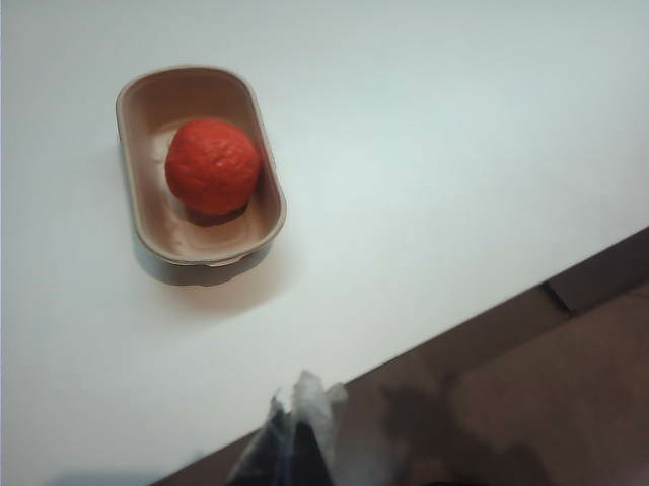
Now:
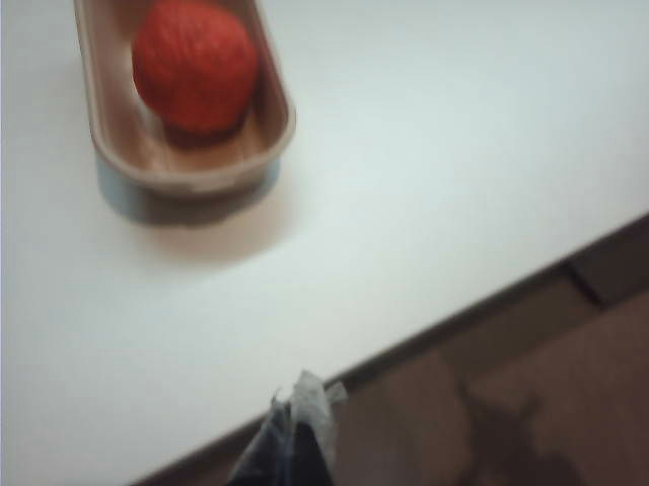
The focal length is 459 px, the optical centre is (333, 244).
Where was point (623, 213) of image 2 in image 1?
[540, 271]
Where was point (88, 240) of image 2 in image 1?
[129, 298]
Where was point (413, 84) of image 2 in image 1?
[380, 163]
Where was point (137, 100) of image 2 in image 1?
[164, 187]
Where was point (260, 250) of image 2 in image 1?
[257, 304]
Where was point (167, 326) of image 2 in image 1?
[189, 364]
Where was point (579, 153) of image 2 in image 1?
[509, 221]
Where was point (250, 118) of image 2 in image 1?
[252, 201]
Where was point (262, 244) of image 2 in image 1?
[259, 299]
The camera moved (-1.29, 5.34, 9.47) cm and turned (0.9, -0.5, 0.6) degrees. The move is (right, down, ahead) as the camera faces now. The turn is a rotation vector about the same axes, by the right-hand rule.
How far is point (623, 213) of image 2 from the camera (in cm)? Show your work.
In image 1: (540, 271)
Lens distortion: small
With the camera's turn undone = (540, 271) rotated by (-0.9, 0.5, -0.6) degrees = (545, 276)
Disparity in x = 545 - 623 = -78 px
Pixels from centre = 545 - 333 = 212 px
Depth = (focal length * move right - pixels from centre * move ahead) / disparity = (459 * (-1.29) - 212 * 9.47) / (-78) = (-592.11 - 2007.64) / (-78) = -2599.75 / (-78) = 33.3 cm
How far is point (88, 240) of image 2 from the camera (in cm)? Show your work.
In image 1: (129, 298)
Lens distortion: small
With the camera's turn undone = (129, 298) rotated by (-0.9, 0.5, -0.6) degrees = (134, 307)
Disparity in y = 307 - 240 = 67 px
Pixels from centre = 307 - 244 = 63 px
Depth = (focal length * move down - pixels from centre * move ahead) / disparity = (459 * 5.34 - 63 * 9.47) / 67 = (2451.06 - 596.61) / 67 = 1854.45 / 67 = 27.7 cm
